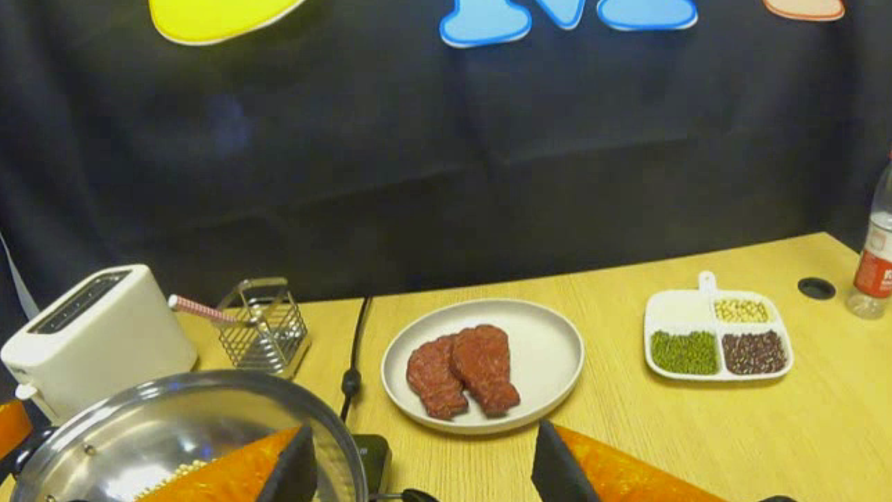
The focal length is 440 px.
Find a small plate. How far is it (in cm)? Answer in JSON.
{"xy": [547, 351], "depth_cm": 45.6}
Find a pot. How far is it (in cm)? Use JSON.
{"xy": [177, 420], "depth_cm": 29.5}
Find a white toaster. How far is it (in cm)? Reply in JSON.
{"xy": [104, 340], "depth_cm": 36.4}
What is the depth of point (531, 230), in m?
0.62
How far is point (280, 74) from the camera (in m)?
0.55
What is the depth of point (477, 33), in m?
0.50
